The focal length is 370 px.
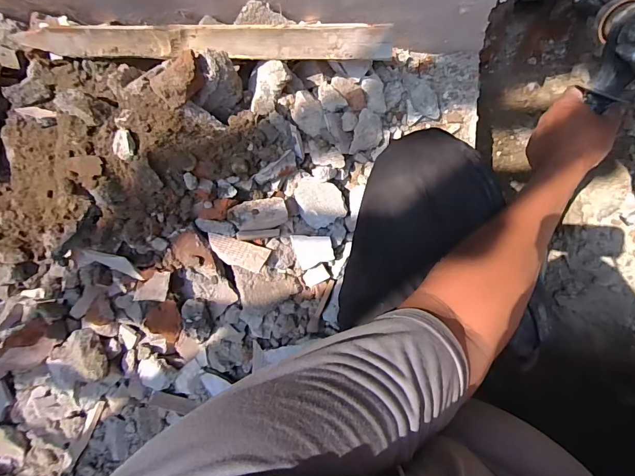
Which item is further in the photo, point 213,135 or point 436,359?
point 213,135

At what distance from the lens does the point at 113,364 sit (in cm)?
60.2

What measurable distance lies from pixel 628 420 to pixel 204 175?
2.538ft

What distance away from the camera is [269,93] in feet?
1.750

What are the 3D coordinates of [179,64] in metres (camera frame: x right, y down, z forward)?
(-0.169, -0.214, 0.467)

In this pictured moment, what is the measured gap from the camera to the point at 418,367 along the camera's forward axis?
26.2cm

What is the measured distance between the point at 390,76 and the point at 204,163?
323 mm

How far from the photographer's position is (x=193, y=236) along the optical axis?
543mm

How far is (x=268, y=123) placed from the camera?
0.530 meters

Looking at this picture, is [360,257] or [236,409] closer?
[236,409]

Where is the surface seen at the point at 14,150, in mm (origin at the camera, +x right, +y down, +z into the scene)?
(-419, -121, 537)

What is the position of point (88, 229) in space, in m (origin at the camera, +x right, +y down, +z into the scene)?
(-0.324, -0.012, 0.543)

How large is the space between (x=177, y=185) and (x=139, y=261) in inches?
5.66

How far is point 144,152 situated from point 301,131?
218mm

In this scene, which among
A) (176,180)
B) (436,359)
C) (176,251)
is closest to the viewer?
(436,359)

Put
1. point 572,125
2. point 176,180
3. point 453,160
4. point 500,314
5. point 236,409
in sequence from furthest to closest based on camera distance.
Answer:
point 176,180, point 572,125, point 453,160, point 500,314, point 236,409

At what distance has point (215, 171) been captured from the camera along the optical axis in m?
0.516

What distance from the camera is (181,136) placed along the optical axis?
49.0 centimetres

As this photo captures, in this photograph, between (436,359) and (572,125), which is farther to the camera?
(572,125)

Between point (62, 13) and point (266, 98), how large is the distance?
31.9 centimetres

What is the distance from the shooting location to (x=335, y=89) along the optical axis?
55.6 centimetres

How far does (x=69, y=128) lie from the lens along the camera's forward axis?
0.493m

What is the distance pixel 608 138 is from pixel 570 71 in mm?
311
